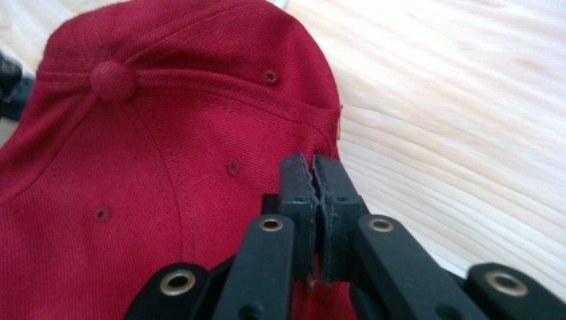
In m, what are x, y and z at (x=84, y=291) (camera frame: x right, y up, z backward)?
(-0.072, -0.048, -0.105)

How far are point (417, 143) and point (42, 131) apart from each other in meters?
0.189

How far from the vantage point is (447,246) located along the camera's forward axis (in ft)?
0.472

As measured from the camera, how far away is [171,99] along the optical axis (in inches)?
5.14

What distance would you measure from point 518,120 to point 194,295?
21.0 cm

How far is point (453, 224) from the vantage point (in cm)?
14.9

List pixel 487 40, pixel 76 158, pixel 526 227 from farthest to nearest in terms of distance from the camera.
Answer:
1. pixel 487 40
2. pixel 526 227
3. pixel 76 158

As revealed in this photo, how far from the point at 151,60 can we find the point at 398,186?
13.8cm

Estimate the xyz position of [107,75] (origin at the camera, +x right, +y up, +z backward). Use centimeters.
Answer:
(-6.9, 3.3, -11.3)

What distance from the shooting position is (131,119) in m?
0.126

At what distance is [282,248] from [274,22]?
0.115 meters

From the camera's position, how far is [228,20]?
123 mm

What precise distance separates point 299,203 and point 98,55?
0.335 ft

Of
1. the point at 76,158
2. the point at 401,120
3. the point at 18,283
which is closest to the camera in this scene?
the point at 18,283

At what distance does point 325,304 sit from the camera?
0.306 ft

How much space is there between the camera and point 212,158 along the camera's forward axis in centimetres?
12.8

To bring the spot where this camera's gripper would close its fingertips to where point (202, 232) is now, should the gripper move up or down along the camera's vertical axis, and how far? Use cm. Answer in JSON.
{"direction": "down", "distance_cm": 2.2}

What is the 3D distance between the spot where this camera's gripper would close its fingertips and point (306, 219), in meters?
0.035

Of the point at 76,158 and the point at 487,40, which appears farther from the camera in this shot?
the point at 487,40

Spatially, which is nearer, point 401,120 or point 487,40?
point 401,120

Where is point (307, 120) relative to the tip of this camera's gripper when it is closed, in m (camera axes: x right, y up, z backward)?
(0.003, 0.025, -0.026)

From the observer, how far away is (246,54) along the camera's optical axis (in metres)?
0.132

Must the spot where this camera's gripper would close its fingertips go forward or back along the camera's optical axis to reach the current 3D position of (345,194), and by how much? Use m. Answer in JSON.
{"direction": "back", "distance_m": 0.031}

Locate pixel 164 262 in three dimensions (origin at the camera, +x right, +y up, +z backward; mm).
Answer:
(-44, -38, -108)

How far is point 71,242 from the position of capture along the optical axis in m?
0.115

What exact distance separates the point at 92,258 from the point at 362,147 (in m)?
0.146

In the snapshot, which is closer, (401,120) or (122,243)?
(122,243)
